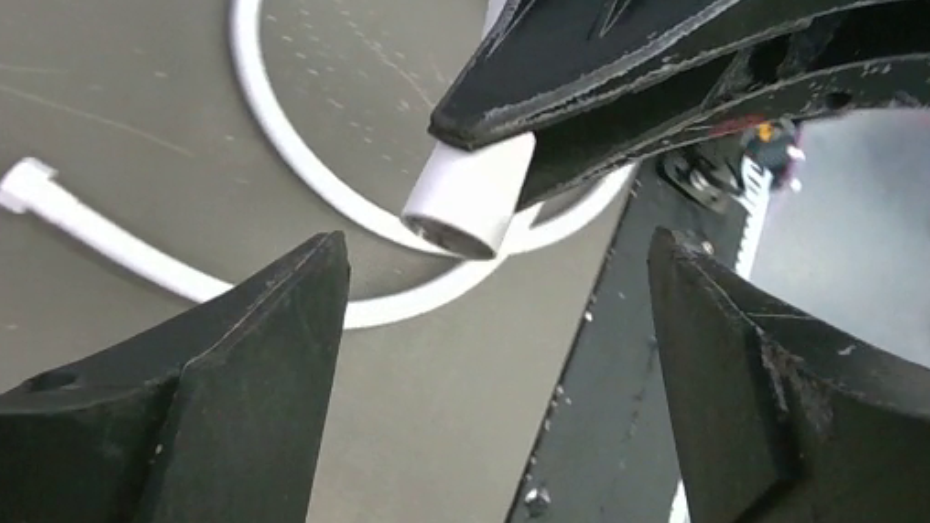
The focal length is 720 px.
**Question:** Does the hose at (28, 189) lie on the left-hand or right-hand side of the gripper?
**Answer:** Left.

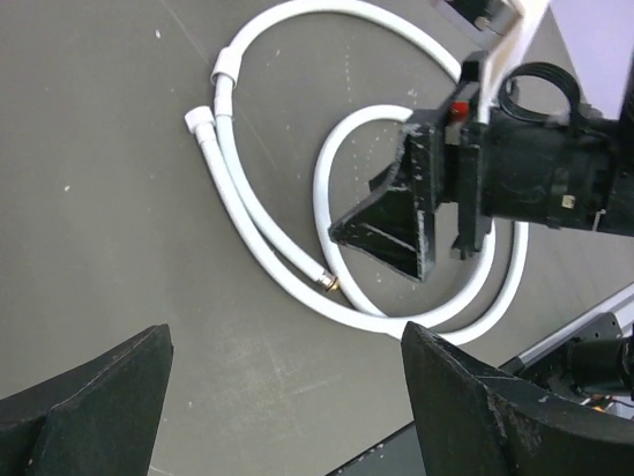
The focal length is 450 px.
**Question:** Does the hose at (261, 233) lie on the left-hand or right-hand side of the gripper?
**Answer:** Left.

